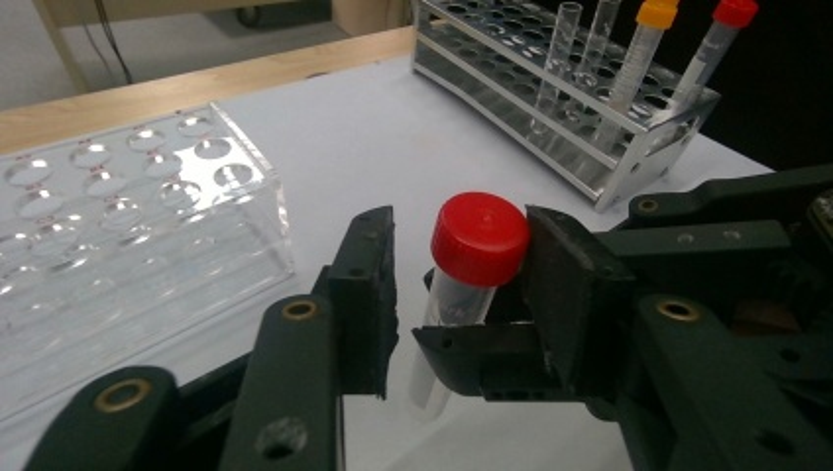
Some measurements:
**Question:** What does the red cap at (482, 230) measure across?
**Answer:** The real width of the red cap at (482, 230) is roughly 1.9 cm.

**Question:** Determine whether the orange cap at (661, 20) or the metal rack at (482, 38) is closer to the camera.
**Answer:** Between the orange cap at (661, 20) and the metal rack at (482, 38), the one more in the foreground is the orange cap.

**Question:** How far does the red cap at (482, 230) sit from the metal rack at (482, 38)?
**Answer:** Straight-line distance, the metal rack at (482, 38) to the red cap at (482, 230): 30.8 cm.

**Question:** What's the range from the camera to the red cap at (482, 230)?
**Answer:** The distance from the camera to the red cap at (482, 230) is 8.8 cm.

